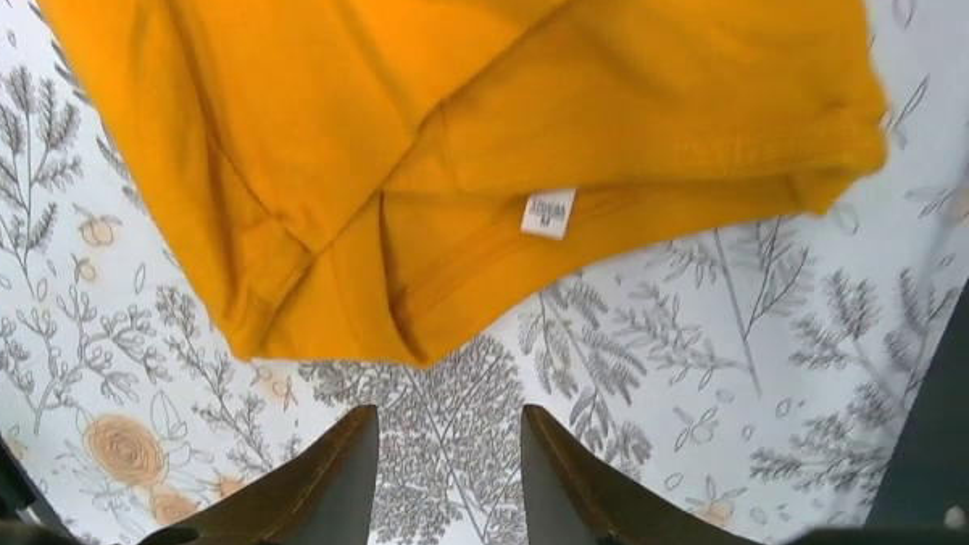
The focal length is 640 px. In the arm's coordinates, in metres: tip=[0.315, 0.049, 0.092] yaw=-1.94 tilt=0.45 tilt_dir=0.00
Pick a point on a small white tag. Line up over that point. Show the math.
Small white tag: at (547, 210)
Spot straight below the gripper: (487, 299)
Gap right in the image ~ 0.018 m
Gap up in the image ~ 0.032 m
Image right, in the arm's axes = (cos(yaw), sin(yaw)) = (cos(-1.94), sin(-1.94)) = (-0.361, -0.933)
Image up, in the arm's axes = (-sin(yaw), cos(yaw)) = (0.933, -0.361)
Move = gap right * image right + gap up * image up = 0.018 * (-0.361, -0.933) + 0.032 * (0.933, -0.361) = (0.023, -0.028) m
New position = tip + move = (0.315, 0.049) + (0.023, -0.028) = (0.338, 0.021) m
Length of the move = sqrt(0.023**2 + (-0.028)**2) = 0.036 m
Lined up already (within 0.02 m)? 0.036 >= 0.02, so no
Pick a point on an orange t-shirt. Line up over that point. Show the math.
Orange t-shirt: at (341, 120)
Spot straight below the gripper: (487, 299)
Gap right in the image ~ -0.047 m
Gap up in the image ~ 0.057 m
Image right, in the arm's axes = (cos(yaw), sin(yaw)) = (cos(-1.94), sin(-1.94)) = (-0.361, -0.933)
Image up, in the arm's axes = (-sin(yaw), cos(yaw)) = (0.933, -0.361)
Move = gap right * image right + gap up * image up = -0.047 * (-0.361, -0.933) + 0.057 * (0.933, -0.361) = (0.070, 0.023) m
New position = tip + move = (0.315, 0.049) + (0.070, 0.023) = (0.385, 0.072) m
Length of the move = sqrt(0.070**2 + 0.023**2) = 0.074 m
Lined up already (within 0.02 m)? 0.074 >= 0.02, so no
